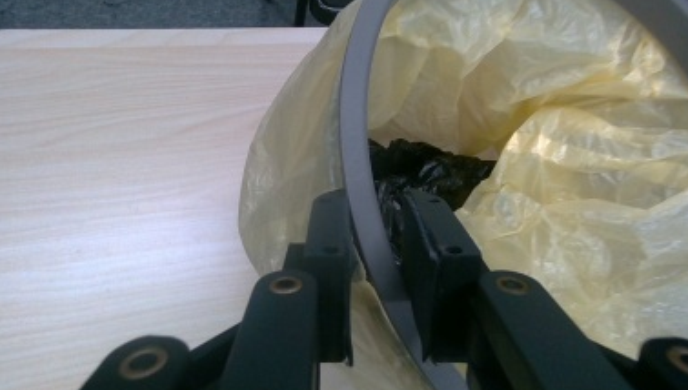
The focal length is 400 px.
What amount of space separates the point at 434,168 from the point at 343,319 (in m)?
0.195

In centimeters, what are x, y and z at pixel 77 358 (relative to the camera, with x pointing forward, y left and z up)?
(29.8, 20.6, -12.6)

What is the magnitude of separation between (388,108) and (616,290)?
5.69 inches

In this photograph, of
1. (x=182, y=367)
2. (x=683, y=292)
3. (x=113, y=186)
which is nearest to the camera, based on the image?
(x=182, y=367)

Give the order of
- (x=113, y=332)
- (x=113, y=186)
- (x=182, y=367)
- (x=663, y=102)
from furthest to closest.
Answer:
(x=113, y=186)
(x=113, y=332)
(x=663, y=102)
(x=182, y=367)

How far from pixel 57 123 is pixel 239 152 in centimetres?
15.6

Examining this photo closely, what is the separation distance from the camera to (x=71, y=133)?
34.0 cm

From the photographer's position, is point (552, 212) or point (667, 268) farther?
point (552, 212)

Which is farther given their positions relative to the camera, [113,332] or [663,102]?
[113,332]

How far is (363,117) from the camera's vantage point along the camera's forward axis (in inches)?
4.28

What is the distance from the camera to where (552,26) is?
0.189 m

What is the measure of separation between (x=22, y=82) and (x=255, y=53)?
0.208 m

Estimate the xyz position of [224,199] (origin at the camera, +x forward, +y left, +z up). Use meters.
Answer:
(0.361, 0.109, -0.004)

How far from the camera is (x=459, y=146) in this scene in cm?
27.3

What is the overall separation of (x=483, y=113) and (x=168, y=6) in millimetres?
1136

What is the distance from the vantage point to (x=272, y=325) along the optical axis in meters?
0.060

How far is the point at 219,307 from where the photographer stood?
335 millimetres

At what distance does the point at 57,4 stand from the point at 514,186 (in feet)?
4.132

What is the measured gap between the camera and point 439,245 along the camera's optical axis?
0.079 meters

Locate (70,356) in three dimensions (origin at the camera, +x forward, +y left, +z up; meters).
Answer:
(0.297, 0.211, -0.124)

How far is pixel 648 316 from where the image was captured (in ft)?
0.559

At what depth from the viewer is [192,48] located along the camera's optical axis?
0.392m

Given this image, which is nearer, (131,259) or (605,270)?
(605,270)
